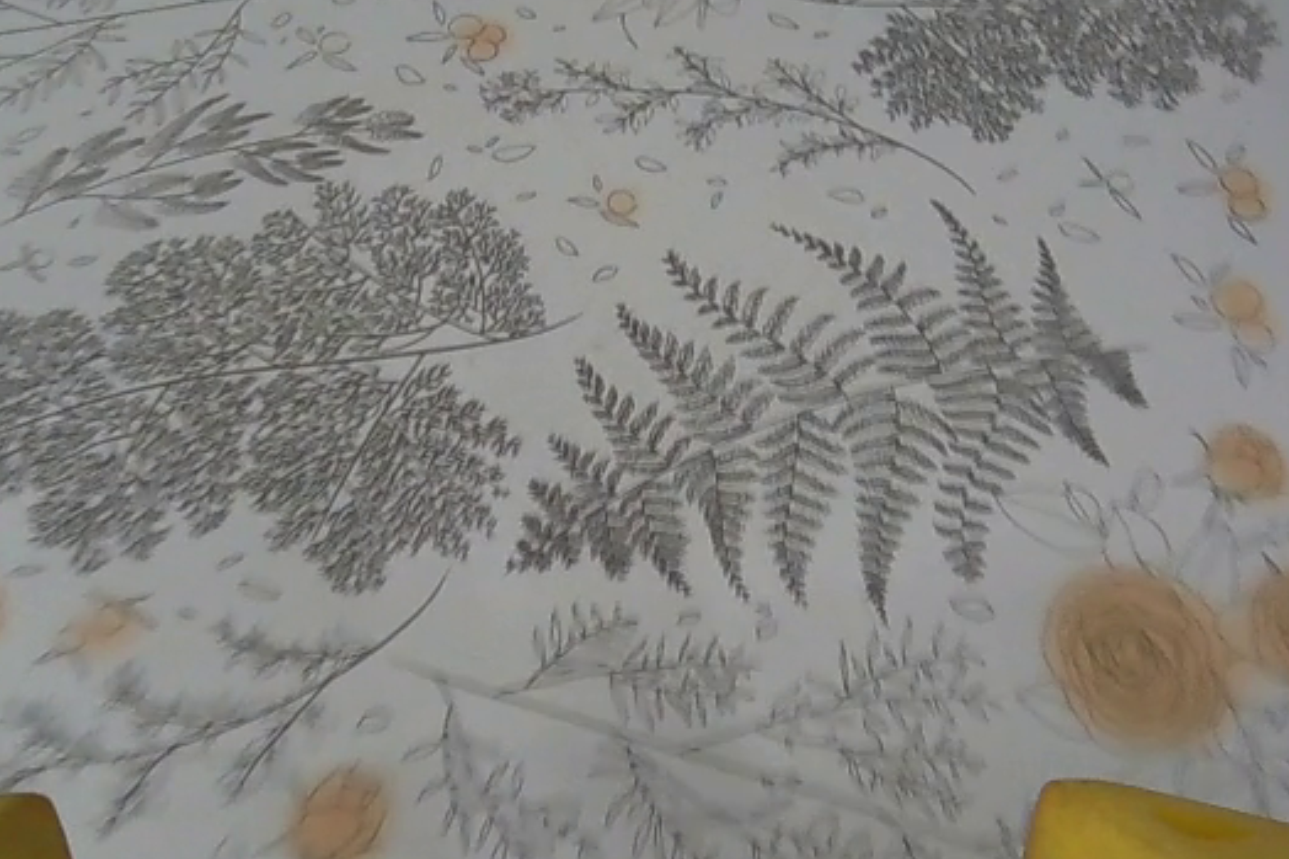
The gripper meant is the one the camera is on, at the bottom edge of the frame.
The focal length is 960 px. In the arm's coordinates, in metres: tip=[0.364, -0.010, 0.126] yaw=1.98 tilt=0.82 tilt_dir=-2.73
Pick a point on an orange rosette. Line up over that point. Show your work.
Orange rosette: pixel (1137, 651)
Where the gripper would land: (545, 851)
Gap right in the picture ≈ 0.131 m
Gap up in the picture ≈ 0.038 m
Picture right, in the arm's axes = (cos(yaw), sin(yaw)) = (cos(1.98), sin(1.98)) = (-0.398, 0.917)
Picture up, in the arm's axes = (-sin(yaw), cos(yaw)) = (-0.917, -0.398)
Move = gap right * picture right + gap up * picture up = 0.131 * (-0.398, 0.917) + 0.038 * (-0.917, -0.398) = (-0.087, 0.105) m
Goal = tip + move = (0.364, -0.010) + (-0.087, 0.105) = (0.277, 0.095) m
Length of the move = sqrt((-0.087)^2 + 0.105^2) = 0.136 m
Lined up to begin with (within 0.02 m)? 0.136 >= 0.02, so no
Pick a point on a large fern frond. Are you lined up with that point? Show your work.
Large fern frond: pixel (849, 412)
Where the gripper would land: (545, 851)
Gap right in the picture ≈ 0.074 m
Gap up in the picture ≈ 0.096 m
Picture right, in the arm's axes = (cos(yaw), sin(yaw)) = (cos(1.98), sin(1.98)) = (-0.398, 0.917)
Picture up, in the arm's axes = (-sin(yaw), cos(yaw)) = (-0.917, -0.398)
Move = gap right * picture right + gap up * picture up = 0.074 * (-0.398, 0.917) + 0.096 * (-0.917, -0.398) = (-0.117, 0.030) m
Goal = tip + move = (0.364, -0.010) + (-0.117, 0.030) = (0.247, 0.020) m
Length of the move = sqrt((-0.117)^2 + 0.030^2) = 0.121 m
Lined up (within 0.02 m)? 0.121 >= 0.02, so no
